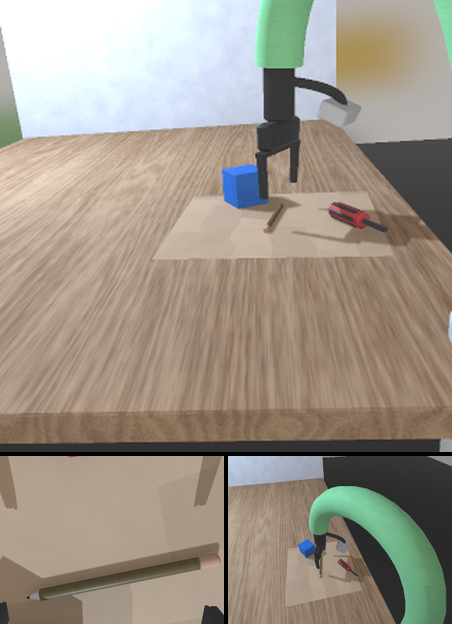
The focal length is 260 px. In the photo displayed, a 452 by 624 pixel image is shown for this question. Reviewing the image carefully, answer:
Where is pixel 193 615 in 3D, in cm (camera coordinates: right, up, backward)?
(6.1, -5.6, -19.2)

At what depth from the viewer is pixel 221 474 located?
5.92 inches

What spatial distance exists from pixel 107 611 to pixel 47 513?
83 mm

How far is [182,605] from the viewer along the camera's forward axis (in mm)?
188

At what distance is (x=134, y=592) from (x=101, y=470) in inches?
3.40

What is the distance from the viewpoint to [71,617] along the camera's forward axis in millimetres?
189

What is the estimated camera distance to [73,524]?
6.29 inches

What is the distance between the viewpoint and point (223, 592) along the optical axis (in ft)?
0.606

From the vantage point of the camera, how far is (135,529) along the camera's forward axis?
6.40 inches

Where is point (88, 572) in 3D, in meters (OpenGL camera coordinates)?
(-0.016, -0.022, -0.174)

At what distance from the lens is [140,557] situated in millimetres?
171

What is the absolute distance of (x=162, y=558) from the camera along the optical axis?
0.563ft

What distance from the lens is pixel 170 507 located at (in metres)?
0.158

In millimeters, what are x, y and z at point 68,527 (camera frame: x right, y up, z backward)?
(-27, 8, -160)

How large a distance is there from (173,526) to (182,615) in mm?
72
